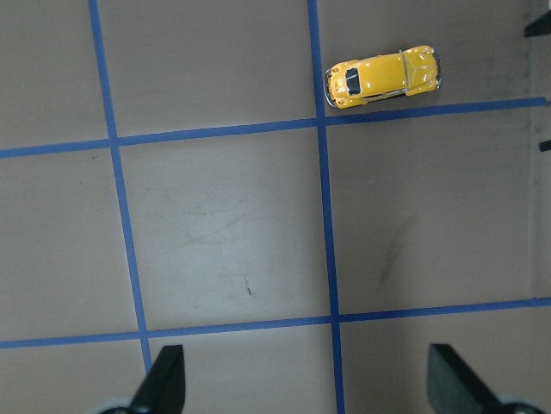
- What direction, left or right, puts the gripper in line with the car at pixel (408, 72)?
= right
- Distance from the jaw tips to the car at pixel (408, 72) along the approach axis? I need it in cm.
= 27.2
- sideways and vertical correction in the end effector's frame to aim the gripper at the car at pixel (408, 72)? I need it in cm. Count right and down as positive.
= 12.3, -17.1
